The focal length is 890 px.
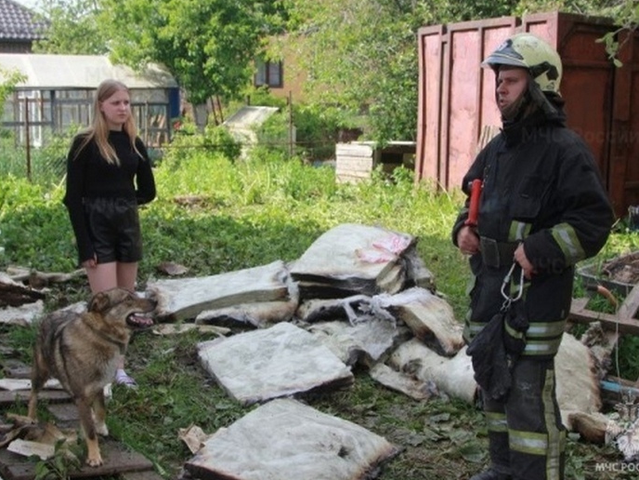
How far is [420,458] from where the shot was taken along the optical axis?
15.8 feet

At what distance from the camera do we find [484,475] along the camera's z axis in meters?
4.28

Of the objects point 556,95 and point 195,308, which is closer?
point 556,95

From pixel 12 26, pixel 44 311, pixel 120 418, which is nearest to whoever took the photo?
pixel 120 418

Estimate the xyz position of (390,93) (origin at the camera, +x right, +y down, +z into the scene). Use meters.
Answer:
(1.22, -2.50, 15.21)

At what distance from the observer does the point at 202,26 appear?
1024 inches

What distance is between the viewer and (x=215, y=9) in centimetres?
2597

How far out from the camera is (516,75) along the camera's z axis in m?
3.87

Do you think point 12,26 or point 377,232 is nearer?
point 377,232

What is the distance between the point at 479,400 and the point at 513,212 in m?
1.91

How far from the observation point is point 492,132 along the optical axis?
38.3ft

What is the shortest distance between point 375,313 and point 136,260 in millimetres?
1792

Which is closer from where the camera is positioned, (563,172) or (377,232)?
(563,172)

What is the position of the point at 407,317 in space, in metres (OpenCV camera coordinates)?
(0.62, 0.54, 6.26)

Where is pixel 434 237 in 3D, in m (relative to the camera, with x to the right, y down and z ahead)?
(1.37, -0.03, 10.65)

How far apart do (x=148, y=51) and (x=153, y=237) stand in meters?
17.2

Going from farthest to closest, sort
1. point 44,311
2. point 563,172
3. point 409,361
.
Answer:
point 44,311
point 409,361
point 563,172

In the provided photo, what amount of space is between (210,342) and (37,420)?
1670 millimetres

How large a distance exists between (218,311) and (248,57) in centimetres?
2124

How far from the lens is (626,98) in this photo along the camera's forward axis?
1124 centimetres

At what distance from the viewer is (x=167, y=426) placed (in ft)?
16.8

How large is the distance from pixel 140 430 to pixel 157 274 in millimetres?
3770

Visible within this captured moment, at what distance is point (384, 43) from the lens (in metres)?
15.5
